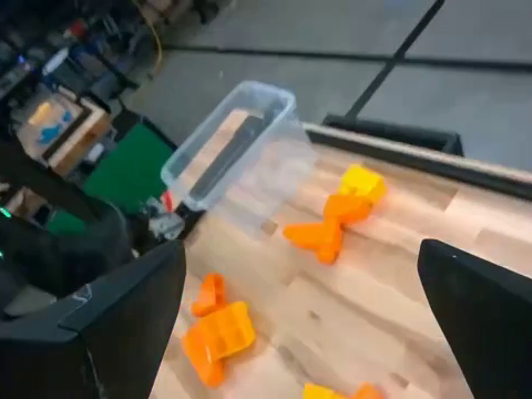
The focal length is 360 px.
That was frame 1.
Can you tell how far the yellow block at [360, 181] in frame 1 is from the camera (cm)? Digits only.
58
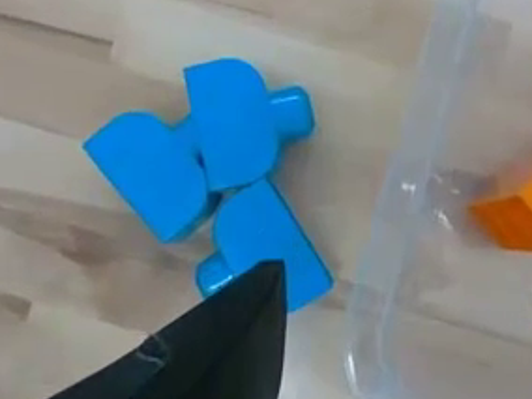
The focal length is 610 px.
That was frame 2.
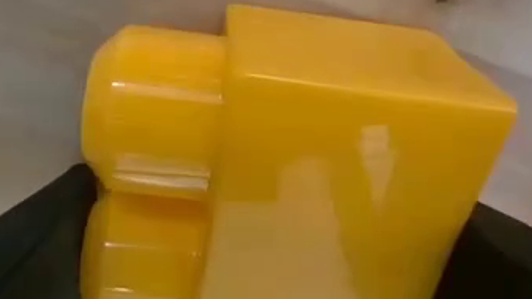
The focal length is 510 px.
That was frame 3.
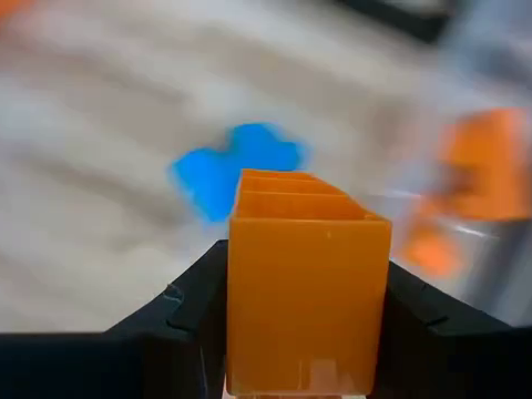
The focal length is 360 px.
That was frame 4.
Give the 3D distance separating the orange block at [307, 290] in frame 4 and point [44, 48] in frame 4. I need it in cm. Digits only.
36
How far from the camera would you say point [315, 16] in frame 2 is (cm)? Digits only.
34
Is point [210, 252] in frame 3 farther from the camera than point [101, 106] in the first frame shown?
no
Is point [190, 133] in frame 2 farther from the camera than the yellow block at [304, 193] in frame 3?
yes
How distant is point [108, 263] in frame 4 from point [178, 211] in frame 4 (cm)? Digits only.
9
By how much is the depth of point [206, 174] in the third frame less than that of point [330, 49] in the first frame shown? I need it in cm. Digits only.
241
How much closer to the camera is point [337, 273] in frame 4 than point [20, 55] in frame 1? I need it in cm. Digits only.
354
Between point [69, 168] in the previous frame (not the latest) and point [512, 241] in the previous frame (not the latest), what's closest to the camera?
point [512, 241] in the previous frame (not the latest)
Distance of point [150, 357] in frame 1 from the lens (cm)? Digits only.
8
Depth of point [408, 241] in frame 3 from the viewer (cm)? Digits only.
8
